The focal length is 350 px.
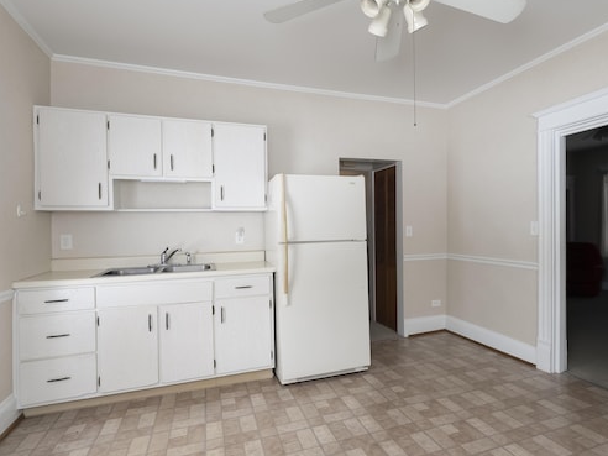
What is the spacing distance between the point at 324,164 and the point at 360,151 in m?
0.46

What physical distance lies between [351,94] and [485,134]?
148 centimetres

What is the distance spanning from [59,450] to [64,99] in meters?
2.62

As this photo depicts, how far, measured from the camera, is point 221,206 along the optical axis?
316 cm

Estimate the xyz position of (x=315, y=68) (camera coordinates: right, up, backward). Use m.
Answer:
(0.12, 1.45, -3.21)

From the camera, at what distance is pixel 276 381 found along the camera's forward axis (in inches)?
119

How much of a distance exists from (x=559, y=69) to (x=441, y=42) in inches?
41.2

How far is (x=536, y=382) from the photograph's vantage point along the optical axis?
8.88 feet

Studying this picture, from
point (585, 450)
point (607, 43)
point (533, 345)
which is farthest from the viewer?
point (533, 345)

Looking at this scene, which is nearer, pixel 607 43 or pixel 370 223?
pixel 607 43

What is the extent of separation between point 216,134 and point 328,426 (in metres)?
2.43

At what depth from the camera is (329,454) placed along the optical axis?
1.98m

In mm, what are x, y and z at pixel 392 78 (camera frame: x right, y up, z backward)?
(876, 1465, -3393)

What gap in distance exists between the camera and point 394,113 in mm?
3994

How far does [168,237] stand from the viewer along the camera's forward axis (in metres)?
3.33

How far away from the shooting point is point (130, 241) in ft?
10.7

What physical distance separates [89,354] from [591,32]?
434cm

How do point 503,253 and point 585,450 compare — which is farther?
point 503,253

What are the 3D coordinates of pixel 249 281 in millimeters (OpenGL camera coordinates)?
(-437, -436, -2945)

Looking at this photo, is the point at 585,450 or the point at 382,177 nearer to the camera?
the point at 585,450

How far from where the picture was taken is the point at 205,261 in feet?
11.2

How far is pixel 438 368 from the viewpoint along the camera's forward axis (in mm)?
3048

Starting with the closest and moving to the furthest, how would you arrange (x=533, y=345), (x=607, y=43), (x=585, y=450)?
(x=585, y=450) → (x=607, y=43) → (x=533, y=345)
